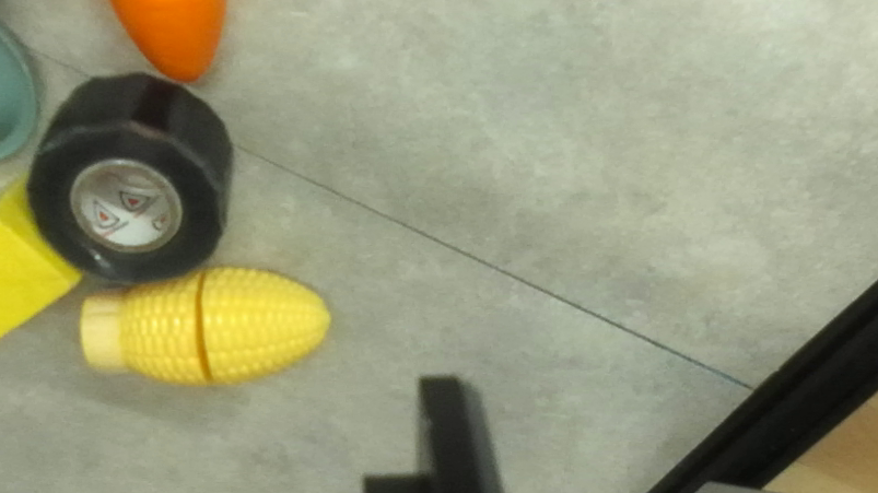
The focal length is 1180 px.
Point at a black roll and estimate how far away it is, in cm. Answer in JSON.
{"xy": [135, 157], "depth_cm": 32.4}
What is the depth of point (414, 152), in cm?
35.9
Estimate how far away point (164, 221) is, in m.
0.345
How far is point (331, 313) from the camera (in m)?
0.404
